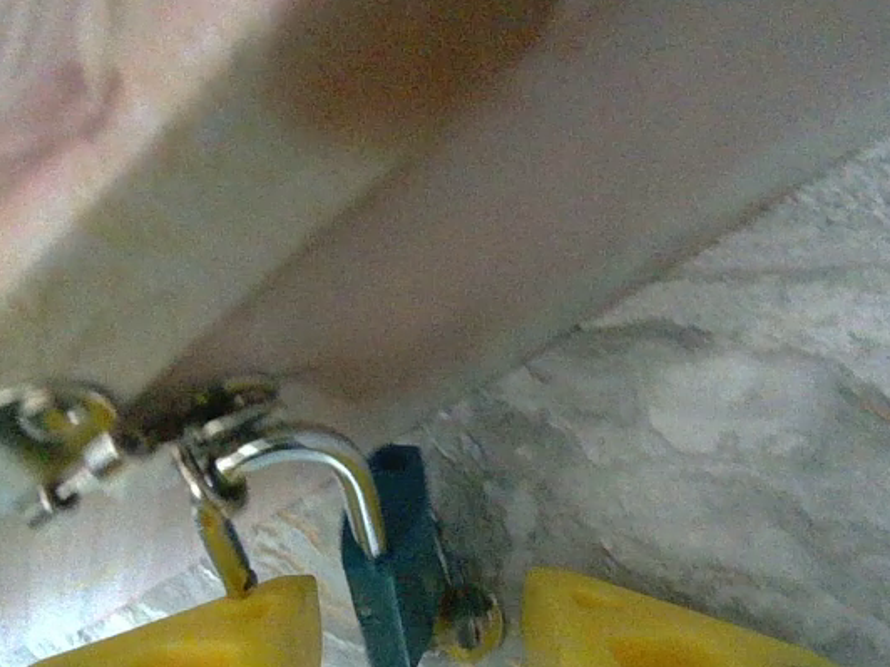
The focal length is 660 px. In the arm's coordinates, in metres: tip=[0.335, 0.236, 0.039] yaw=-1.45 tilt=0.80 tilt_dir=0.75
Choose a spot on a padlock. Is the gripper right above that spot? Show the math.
Padlock: pixel (392, 565)
Spot straight below the gripper: (424, 602)
Error right in the picture: about 0.000 m
Error up in the picture: about 0.006 m
Picture right, in the arm's axes = (cos(yaw), sin(yaw)) = (cos(-1.45), sin(-1.45)) = (0.121, -0.993)
Picture up, in the arm's axes = (-sin(yaw), cos(yaw)) = (0.993, 0.121)
Move = error right * picture right + error up * picture up = 0.000 * (0.121, -0.993) + 0.006 * (0.993, 0.121) = (0.006, 0.001) m
New position = tip + move = (0.335, 0.236) + (0.006, 0.001) = (0.341, 0.237) m
Length of the move = sqrt(0.006^2 + 0.001^2) = 0.006 m
Lined up (within 0.02 m)? 0.006 < 0.02, so yes
